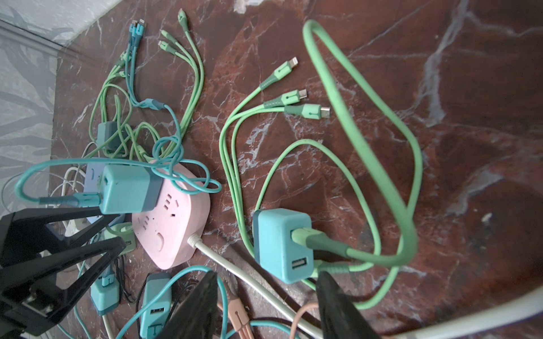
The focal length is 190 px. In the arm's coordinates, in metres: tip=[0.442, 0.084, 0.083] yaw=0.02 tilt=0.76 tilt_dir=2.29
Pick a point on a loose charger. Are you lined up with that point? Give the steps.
Loose charger: pixel (279, 243)
Going straight down, the gripper lands at: (288, 259)
Gap right in the picture ≈ -0.006 m
Gap up in the picture ≈ 0.008 m
Picture right, in the arm's axes = (cos(yaw), sin(yaw)) = (cos(0.02), sin(0.02)) = (1.000, 0.020)
Picture up, in the arm's axes = (-sin(yaw), cos(yaw)) = (-0.020, 1.000)
Move = gap right × picture right + gap up × picture up = -0.006 × (1.000, 0.020) + 0.008 × (-0.020, 1.000) = (-0.006, 0.008) m
New position = tip + move = (0.442, 0.084) + (-0.006, 0.008) = (0.436, 0.092) m
Length of the move = √((-0.006)² + 0.008²) = 0.010 m
Lined up (within 0.02 m)? 0.010 < 0.02, so yes
